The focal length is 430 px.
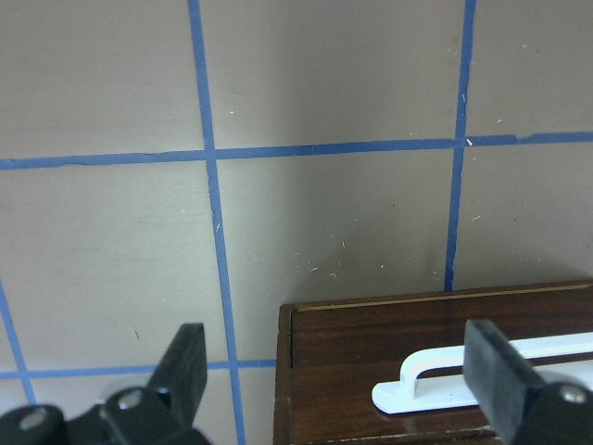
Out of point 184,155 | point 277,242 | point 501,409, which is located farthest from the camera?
point 277,242

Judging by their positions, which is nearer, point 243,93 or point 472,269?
point 243,93

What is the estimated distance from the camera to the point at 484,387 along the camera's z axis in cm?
12.7

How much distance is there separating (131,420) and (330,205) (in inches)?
13.91

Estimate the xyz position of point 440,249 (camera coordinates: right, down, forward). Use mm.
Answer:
(142, 30, 450)

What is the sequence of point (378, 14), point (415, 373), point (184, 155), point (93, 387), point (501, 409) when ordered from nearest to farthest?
point (501, 409)
point (415, 373)
point (378, 14)
point (184, 155)
point (93, 387)

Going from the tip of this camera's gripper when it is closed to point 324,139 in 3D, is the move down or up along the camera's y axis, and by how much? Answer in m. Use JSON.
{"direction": "up", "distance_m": 0.116}

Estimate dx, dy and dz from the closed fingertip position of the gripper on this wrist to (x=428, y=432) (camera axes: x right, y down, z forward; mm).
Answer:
(75, 109, 143)

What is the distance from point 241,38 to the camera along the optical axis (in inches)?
15.12

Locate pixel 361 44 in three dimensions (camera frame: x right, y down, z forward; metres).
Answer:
(0.052, -0.158, 0.387)

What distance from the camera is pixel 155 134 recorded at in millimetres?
409

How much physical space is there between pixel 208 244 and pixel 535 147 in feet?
1.10

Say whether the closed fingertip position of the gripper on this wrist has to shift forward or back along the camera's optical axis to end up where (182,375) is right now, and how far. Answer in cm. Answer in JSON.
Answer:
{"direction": "back", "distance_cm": 4.2}

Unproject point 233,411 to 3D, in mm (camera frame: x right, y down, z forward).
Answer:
(-83, 223, 508)

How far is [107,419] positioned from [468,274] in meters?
0.43

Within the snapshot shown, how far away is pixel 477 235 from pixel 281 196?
8.11 inches

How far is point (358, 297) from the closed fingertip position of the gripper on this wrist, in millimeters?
312

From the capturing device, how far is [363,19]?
1.249ft

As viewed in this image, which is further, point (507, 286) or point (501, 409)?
point (507, 286)

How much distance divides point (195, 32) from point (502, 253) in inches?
14.56

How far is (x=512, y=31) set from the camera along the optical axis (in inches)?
15.19

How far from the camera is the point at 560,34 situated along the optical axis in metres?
0.39

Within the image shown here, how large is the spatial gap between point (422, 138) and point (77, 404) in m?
0.48

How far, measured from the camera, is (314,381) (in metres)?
0.35

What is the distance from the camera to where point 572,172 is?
16.83 inches

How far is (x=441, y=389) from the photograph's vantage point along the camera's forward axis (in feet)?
1.05

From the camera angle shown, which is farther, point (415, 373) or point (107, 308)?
point (107, 308)
